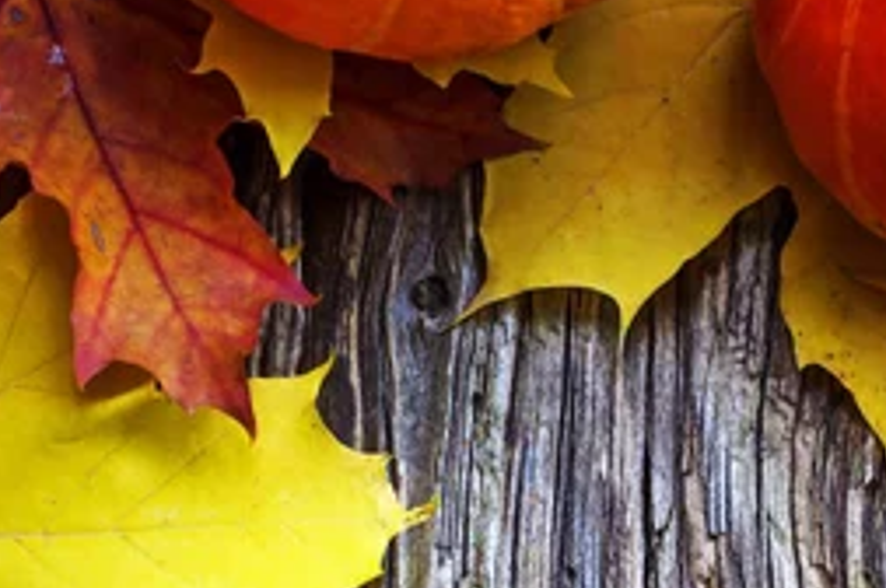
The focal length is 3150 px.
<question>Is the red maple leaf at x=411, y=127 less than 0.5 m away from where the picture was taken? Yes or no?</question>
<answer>no</answer>
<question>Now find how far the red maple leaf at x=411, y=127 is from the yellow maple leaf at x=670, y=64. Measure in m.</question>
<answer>0.071 m</answer>
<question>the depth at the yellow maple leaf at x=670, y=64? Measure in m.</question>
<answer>0.836 m</answer>
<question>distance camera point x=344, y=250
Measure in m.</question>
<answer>0.858 m</answer>
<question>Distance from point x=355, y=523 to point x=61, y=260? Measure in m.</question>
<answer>0.101 m</answer>
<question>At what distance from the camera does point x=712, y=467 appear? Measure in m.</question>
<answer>0.853 m</answer>
